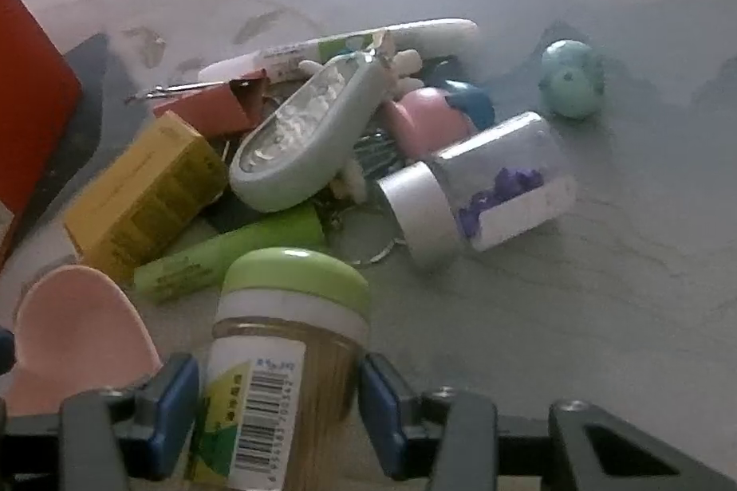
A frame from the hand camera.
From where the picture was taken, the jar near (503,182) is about 21 cm away.
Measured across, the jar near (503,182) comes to 4 cm.
